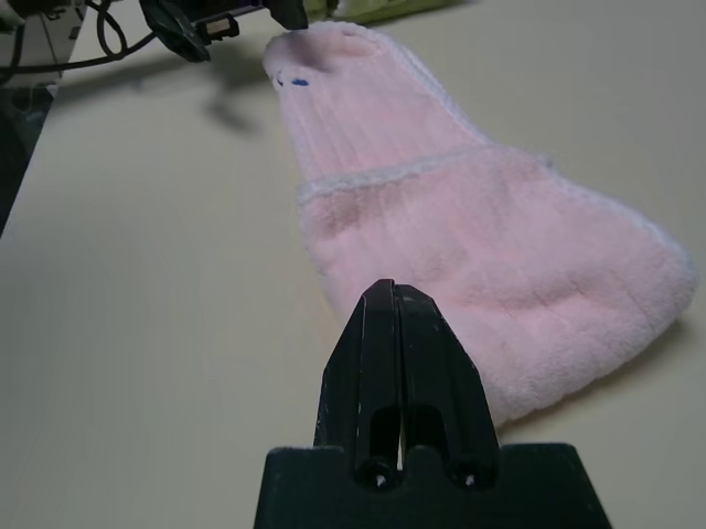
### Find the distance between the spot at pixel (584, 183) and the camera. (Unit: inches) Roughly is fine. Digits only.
10

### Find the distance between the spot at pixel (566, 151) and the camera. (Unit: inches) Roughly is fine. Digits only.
11

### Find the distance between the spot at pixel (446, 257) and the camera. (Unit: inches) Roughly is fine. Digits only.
7

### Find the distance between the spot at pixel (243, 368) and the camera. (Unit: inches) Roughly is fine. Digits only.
7

